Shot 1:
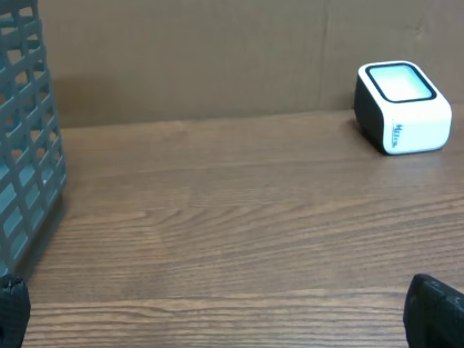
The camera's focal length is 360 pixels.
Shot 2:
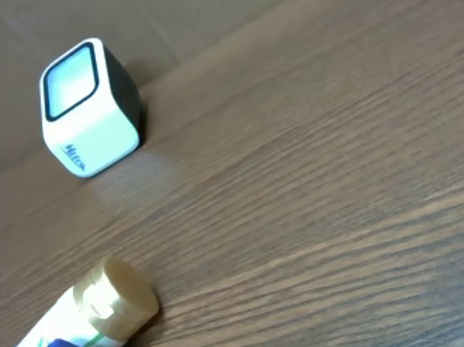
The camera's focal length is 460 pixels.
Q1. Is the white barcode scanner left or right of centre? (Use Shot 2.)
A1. left

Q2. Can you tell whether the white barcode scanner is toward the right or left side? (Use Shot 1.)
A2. right

